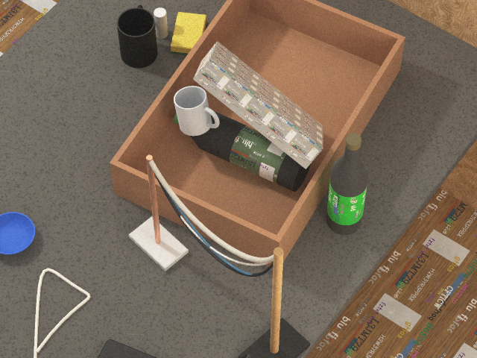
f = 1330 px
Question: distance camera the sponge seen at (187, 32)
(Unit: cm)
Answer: 308 centimetres.

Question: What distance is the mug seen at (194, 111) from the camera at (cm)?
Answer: 279 centimetres.

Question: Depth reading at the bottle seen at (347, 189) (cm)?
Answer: 266 centimetres.

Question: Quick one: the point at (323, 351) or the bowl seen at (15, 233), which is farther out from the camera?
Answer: The point at (323, 351).

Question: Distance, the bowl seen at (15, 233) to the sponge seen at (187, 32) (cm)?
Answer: 63 centimetres.

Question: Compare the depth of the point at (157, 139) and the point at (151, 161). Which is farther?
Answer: The point at (157, 139).

